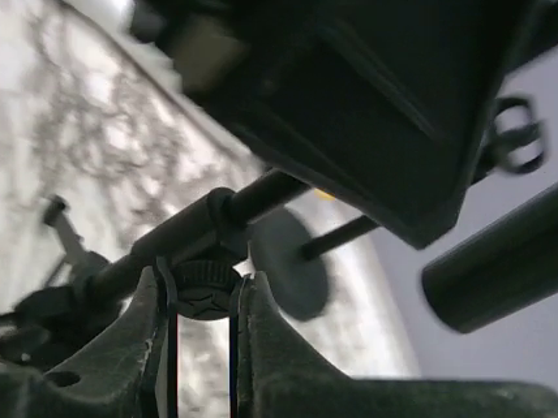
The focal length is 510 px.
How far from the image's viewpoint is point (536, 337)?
1.770ft

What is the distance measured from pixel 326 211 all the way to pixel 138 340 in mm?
511

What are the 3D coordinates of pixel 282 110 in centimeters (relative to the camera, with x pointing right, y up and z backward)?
(0.0, 1.9, -9.7)

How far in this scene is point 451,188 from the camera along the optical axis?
0.415 ft

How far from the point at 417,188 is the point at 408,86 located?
1.15 inches

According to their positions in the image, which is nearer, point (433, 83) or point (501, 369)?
point (433, 83)

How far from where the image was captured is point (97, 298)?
0.559 ft

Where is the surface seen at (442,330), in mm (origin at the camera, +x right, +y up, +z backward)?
(185, -138, -594)

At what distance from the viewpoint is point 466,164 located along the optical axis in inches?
4.77

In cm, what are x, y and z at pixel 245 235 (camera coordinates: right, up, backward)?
(-1.0, -0.8, -14.9)

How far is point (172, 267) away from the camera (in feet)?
0.484

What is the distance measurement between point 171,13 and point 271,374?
5.2 cm

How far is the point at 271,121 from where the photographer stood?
0.096 metres

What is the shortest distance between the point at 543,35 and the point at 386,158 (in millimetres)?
39

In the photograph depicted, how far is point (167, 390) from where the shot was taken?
0.298 feet

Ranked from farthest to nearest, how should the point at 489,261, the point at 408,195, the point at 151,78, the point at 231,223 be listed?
the point at 151,78 > the point at 489,261 > the point at 231,223 > the point at 408,195

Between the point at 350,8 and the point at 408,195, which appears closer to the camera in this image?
the point at 350,8

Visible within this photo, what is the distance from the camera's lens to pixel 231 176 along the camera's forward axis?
0.470m

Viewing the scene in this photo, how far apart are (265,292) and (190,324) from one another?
23.5 centimetres

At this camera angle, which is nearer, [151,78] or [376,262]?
[151,78]

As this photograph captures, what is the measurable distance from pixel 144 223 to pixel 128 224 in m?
0.014

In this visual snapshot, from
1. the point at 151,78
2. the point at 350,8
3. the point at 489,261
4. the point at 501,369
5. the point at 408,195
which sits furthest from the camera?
the point at 501,369

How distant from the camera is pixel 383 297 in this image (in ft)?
1.996
